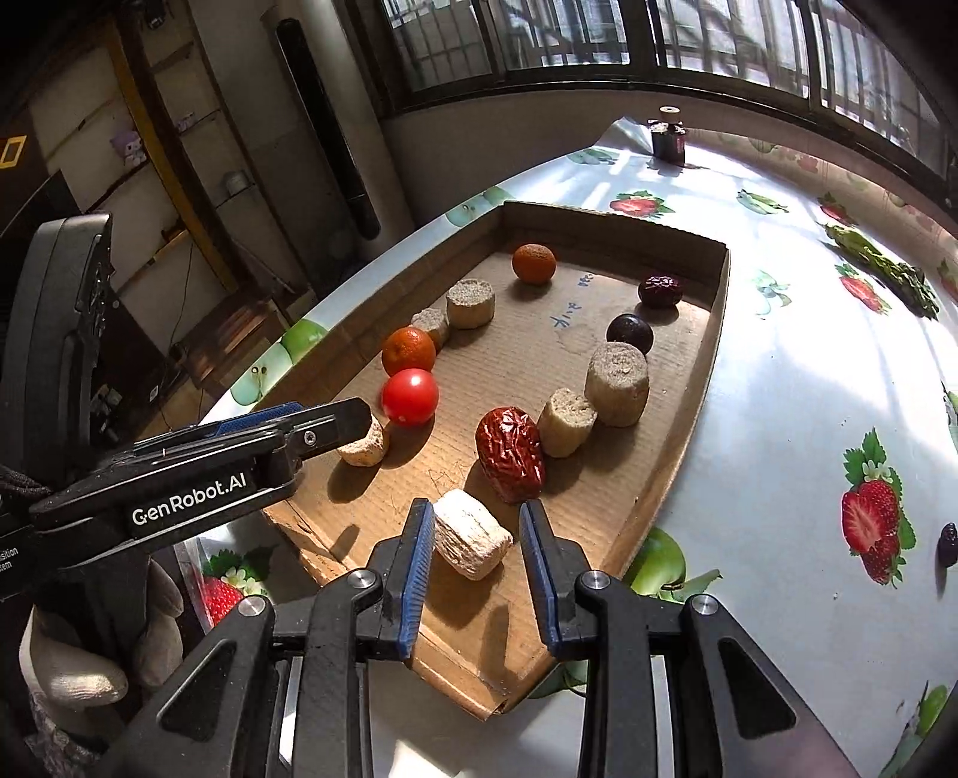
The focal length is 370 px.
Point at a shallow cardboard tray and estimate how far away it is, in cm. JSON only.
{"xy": [480, 652], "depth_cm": 12.3}
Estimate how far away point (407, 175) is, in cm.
165.9
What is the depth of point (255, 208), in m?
1.354
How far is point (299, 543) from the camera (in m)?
0.134
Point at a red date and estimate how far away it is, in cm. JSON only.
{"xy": [507, 433], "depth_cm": 15.1}
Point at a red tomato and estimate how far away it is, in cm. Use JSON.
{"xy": [411, 395], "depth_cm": 18.2}
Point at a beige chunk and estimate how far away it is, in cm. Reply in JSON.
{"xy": [473, 544], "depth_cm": 12.7}
